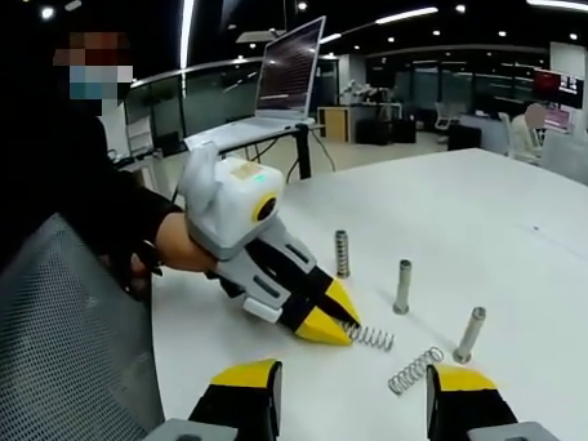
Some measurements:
viewer distance to the spring at (343, 254): 11.8 inches.
the surface at (437, 181) z distance from camera: 23.1 inches.
camera range to the surface at (182, 313): 11.5 inches.
Distance (the surface at (437, 181), the surface at (257, 168)): 20.9 inches.
estimated depth of the surface at (234, 342): 9.7 inches.
the surface at (255, 30) camera depth: 175.3 inches.
the surface at (194, 440) z-depth: 2.1 inches.
camera range to the surface at (257, 168): 8.2 inches.
